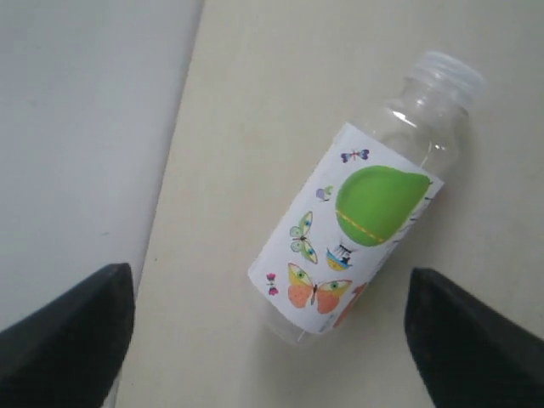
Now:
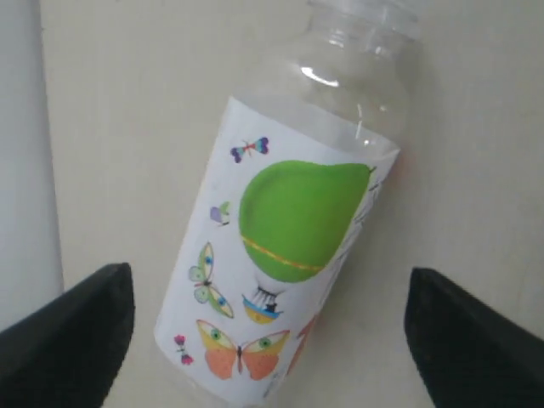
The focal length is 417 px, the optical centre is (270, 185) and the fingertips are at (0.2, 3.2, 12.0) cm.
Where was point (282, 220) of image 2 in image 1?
[367, 202]
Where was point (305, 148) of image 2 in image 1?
[393, 159]
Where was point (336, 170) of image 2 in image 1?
[409, 176]
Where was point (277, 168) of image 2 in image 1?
[371, 169]
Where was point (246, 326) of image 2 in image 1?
[325, 271]
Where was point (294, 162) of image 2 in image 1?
[383, 167]
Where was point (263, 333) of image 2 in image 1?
[335, 277]
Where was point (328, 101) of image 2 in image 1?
[409, 136]
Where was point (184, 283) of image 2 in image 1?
[284, 237]
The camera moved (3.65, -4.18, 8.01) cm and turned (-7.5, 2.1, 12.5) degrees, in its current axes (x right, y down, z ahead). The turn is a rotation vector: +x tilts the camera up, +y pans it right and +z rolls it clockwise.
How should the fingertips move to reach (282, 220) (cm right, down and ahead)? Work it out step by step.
Match in image 1: (367, 202)
Lens distortion: small
Without the rotation = (367, 202) rotated by (7.5, -2.1, -12.5) degrees = (347, 128)
Disparity in y = 128 - 220 = -92 px
Pixels from centre = 128 - 185 = -57 px
Depth = (focal length * move down - pixels from centre * move ahead) / disparity = (417 * (-4.18) - (-57) * 8.01) / (-92) = (-1743.06 - (-456.57)) / (-92) = -1286.49 / (-92) = 14.0 cm
Right of the camera = (x - centre x) * depth / focal length = (282 - 270) * 14.0 / 417 = 0.4 cm
Down from the camera = (y - centre y) * depth / focal length = (220 - 185) * 14.0 / 417 = 1.2 cm
From the fingertips = (right, down, depth) - fingertips = (0.4, 1.2, 14.0) - (0.2, 3.2, 12.0) = (0.2, -2.0, 2.0) cm
Between the fingers? no
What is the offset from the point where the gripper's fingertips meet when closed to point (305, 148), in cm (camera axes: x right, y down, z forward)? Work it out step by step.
Match in image 1: (393, 159)
Lens distortion: small
Without the rotation = (393, 159) rotated by (7.5, -2.1, -12.5) degrees = (364, 80)
Disparity in y = 80 - 148 = -68 px
Pixels from centre = 80 - 185 = -105 px
Depth = (focal length * move down - pixels from centre * move ahead) / disparity = (417 * (-4.18) - (-105) * 8.01) / (-68) = (-1743.06 - (-841.05)) / (-68) = -902.01 / (-68) = 13.3 cm
Right of the camera = (x - centre x) * depth / focal length = (305 - 270) * 13.3 / 417 = 1.1 cm
Down from the camera = (y - centre y) * depth / focal length = (148 - 185) * 13.3 / 417 = -1.2 cm
From the fingertips = (right, down, depth) - fingertips = (1.1, -1.2, 13.3) - (0.2, 3.2, 12.0) = (0.9, -4.4, 1.3) cm
Between the fingers? no
